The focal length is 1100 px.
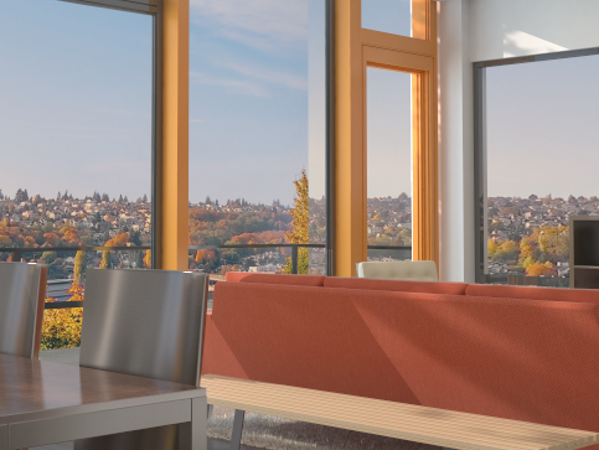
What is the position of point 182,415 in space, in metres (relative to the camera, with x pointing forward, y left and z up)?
(2.51, 0.27, -0.43)

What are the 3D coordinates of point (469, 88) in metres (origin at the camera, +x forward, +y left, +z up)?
(10.23, -1.54, 1.25)

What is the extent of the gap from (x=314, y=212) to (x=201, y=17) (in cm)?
197

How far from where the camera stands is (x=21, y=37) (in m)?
7.08

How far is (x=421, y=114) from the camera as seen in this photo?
10196 millimetres

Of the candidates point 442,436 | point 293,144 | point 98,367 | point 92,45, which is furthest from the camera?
point 293,144

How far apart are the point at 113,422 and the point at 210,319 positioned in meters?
3.20

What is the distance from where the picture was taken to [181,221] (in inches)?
311

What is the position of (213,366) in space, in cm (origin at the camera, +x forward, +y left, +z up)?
(562, 44, -72)

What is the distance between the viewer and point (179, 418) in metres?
2.51

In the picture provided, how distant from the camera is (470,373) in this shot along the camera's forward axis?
4.59 metres

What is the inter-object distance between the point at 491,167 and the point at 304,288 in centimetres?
542

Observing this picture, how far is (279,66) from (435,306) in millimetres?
4670

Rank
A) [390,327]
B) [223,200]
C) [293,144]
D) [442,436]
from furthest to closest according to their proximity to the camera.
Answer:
1. [293,144]
2. [223,200]
3. [390,327]
4. [442,436]

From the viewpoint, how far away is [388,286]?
489cm

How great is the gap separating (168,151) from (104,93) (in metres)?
0.66

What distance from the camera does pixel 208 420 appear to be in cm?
577

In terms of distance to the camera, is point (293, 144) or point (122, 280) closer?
point (122, 280)

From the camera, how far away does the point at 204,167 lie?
832cm

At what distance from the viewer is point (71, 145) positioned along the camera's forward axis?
24.3 ft

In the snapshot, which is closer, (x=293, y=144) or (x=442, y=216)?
(x=293, y=144)

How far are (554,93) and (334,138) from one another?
1980 millimetres

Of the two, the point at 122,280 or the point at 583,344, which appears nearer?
the point at 122,280
